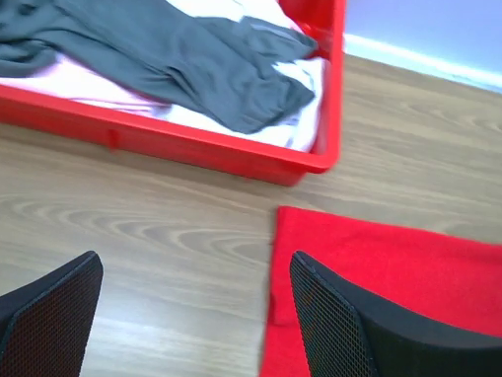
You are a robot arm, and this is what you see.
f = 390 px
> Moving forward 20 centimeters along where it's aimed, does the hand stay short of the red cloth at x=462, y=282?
No
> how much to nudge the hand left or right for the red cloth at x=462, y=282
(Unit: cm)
About 27.7 centimeters to the right.
